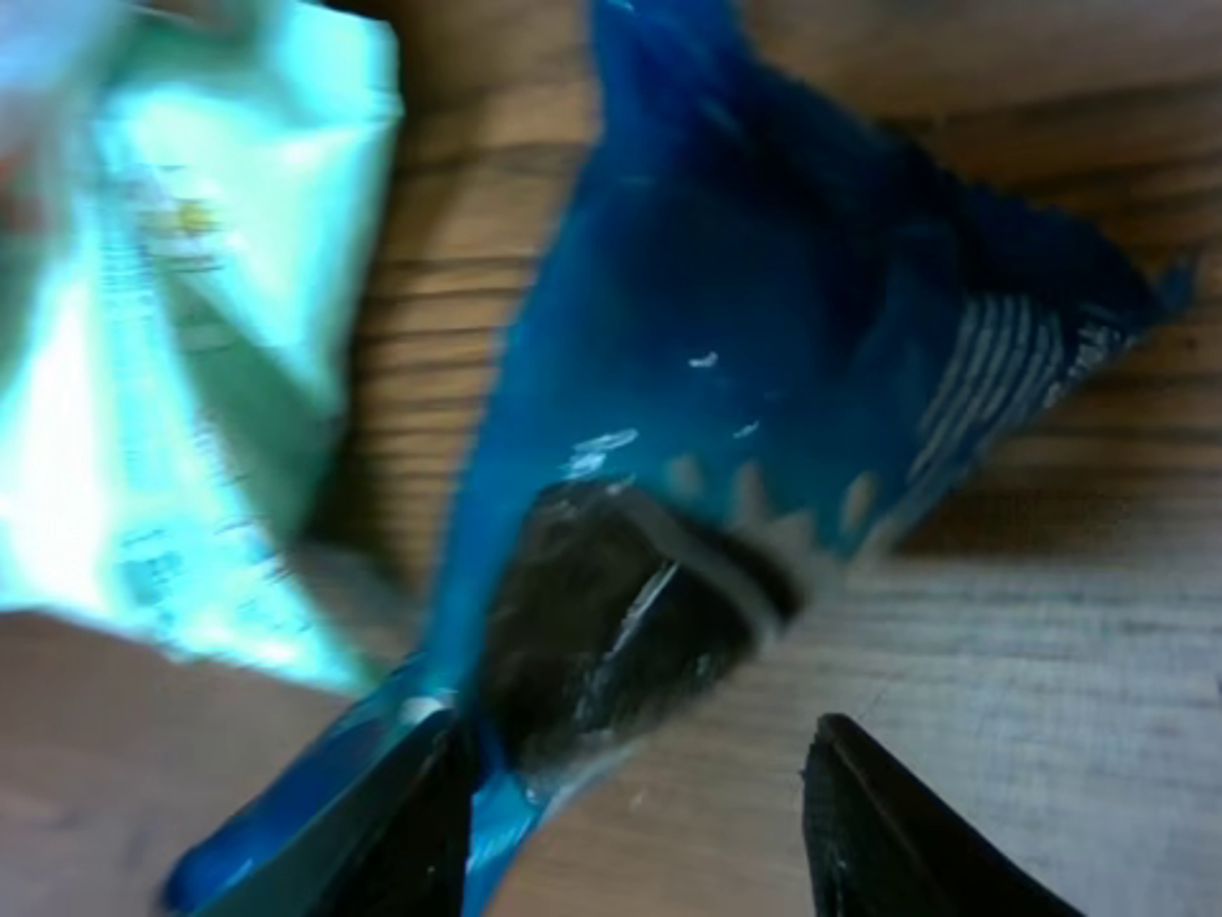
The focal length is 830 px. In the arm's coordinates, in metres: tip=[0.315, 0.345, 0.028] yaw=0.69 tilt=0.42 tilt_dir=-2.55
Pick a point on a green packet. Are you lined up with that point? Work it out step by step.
Green packet: pixel (192, 205)
Where the gripper would land: (632, 758)
Gap right in the picture ≈ -0.062 m
Gap up in the picture ≈ 0.059 m
Picture right, in the arm's axes = (cos(yaw), sin(yaw)) = (cos(0.69), sin(0.69)) = (0.771, 0.637)
Picture up, in the arm's axes = (-sin(yaw), cos(yaw)) = (-0.637, 0.771)
Move = gap right × picture right + gap up × picture up = -0.062 × (0.771, 0.637) + 0.059 × (-0.637, 0.771) = (-0.085, 0.006) m
Goal = tip + move = (0.315, 0.345) + (-0.085, 0.006) = (0.230, 0.351) m
Distance to move = √((-0.085)² + 0.006²) = 0.085 m
Lined up (within 0.02 m)? 0.085 ≥ 0.02, so no
